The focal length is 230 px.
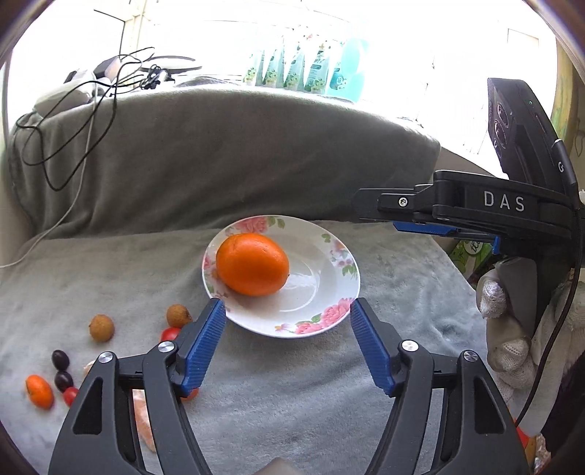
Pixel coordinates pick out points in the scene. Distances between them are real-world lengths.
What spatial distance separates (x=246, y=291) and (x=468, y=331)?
320 millimetres

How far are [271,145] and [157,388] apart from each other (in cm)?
29.9

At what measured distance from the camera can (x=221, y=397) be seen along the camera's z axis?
6.12 inches

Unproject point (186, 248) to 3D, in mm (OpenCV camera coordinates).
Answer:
(-134, 7, 274)

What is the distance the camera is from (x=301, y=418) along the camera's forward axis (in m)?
0.150

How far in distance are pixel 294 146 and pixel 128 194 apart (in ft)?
0.831

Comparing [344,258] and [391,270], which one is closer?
[344,258]

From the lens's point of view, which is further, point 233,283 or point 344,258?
point 344,258

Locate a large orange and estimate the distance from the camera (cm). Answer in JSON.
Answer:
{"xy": [252, 263], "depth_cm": 20.5}

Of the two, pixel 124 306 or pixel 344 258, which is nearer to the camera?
pixel 124 306

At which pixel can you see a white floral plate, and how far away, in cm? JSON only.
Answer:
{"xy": [339, 303], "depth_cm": 22.9}

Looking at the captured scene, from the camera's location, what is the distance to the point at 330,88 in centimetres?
55.6

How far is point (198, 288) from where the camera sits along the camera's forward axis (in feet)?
0.771

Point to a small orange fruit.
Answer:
(40,391)

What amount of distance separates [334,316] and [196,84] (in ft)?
1.154

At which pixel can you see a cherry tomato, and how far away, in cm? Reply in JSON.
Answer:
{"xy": [169, 333], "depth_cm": 16.8}

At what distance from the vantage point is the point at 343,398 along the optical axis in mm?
168

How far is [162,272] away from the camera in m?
0.240

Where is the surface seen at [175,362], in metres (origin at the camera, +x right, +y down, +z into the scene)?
(-0.042, 0.044, 0.068)

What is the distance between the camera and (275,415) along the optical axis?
5.92 inches

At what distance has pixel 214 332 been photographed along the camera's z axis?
0.094m
